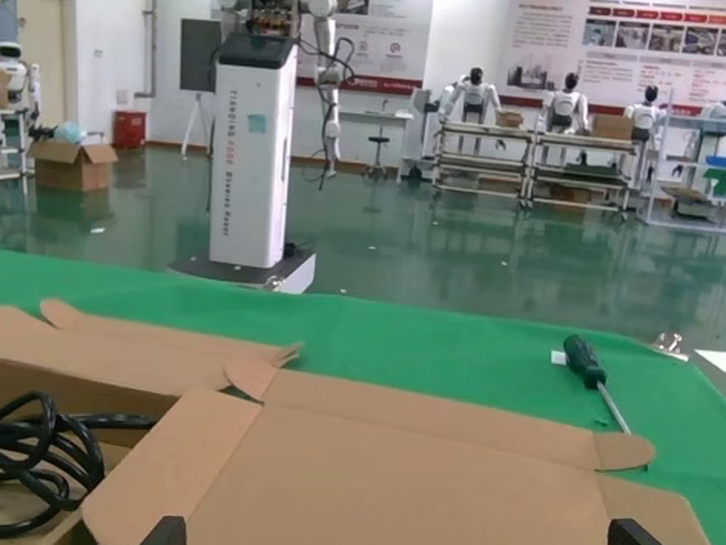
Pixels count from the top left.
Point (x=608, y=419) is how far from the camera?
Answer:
It's about 0.57 m away.
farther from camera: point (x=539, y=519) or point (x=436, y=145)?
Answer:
Point (x=436, y=145) is farther.
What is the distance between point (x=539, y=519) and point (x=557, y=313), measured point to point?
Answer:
Around 3.01 m.
